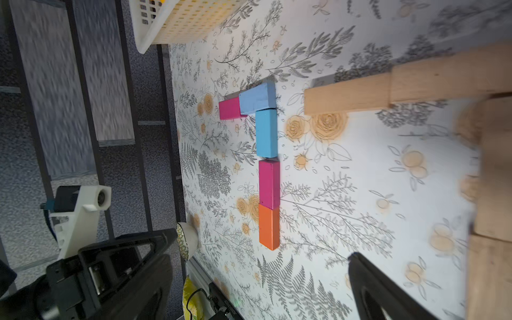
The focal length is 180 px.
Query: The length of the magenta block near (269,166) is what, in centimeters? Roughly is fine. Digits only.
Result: 6
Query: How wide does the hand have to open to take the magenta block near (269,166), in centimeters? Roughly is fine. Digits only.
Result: 3
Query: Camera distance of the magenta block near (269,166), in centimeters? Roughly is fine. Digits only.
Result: 24
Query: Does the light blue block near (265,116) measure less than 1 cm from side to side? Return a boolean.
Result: false
